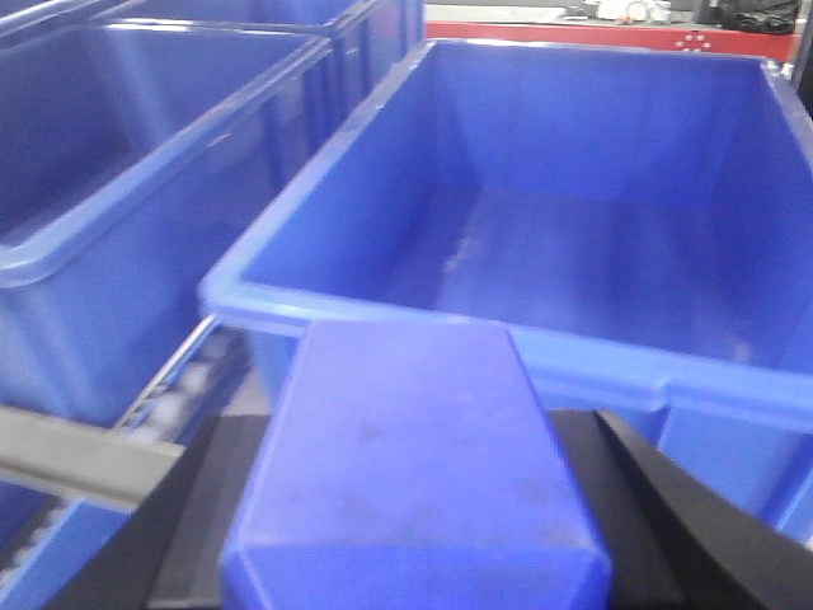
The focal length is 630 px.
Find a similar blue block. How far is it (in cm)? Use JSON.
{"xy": [413, 483], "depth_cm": 7.3}
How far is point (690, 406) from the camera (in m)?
0.281
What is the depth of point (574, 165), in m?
0.702
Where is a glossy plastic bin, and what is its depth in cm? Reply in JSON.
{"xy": [117, 196], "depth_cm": 43.1}
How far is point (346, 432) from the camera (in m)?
0.083
